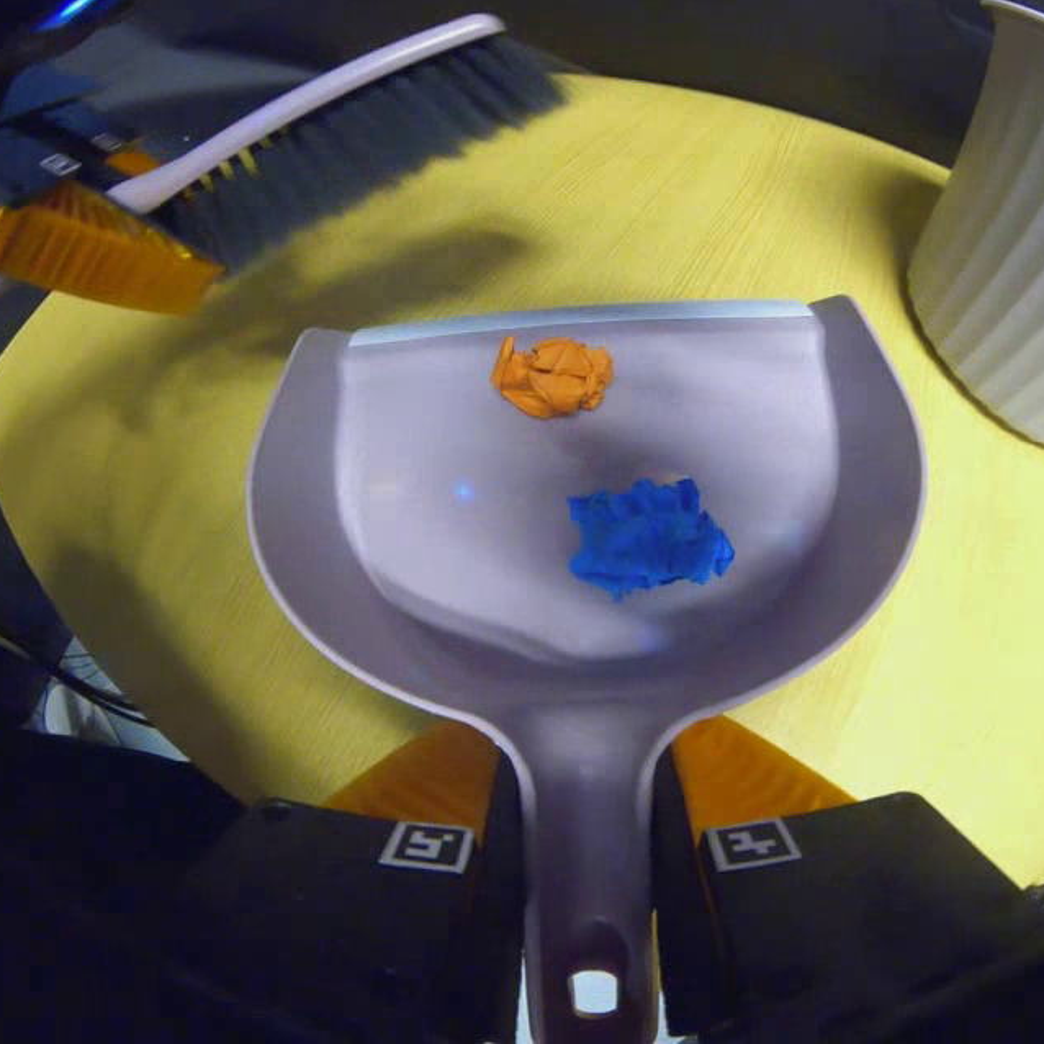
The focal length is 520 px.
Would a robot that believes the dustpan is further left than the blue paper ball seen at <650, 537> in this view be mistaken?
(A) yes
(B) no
B
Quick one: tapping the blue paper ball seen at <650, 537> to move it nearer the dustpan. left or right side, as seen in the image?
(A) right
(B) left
A
